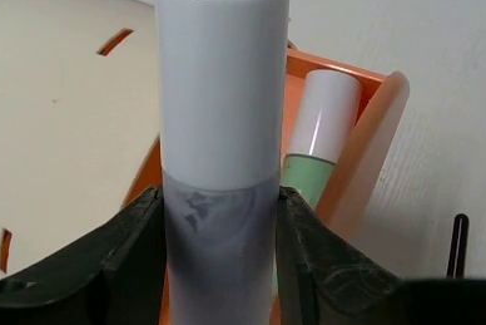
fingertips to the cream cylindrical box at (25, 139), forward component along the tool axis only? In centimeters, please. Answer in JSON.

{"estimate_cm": 6.7}

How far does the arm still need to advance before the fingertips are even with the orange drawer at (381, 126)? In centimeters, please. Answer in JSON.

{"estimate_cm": 6.2}

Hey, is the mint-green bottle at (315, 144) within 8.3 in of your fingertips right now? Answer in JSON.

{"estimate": true}

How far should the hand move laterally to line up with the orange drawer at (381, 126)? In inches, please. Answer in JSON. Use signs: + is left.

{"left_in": -2.7}

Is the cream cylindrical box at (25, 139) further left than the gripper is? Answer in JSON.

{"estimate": true}

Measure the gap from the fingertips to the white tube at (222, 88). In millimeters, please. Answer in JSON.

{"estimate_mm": 50}

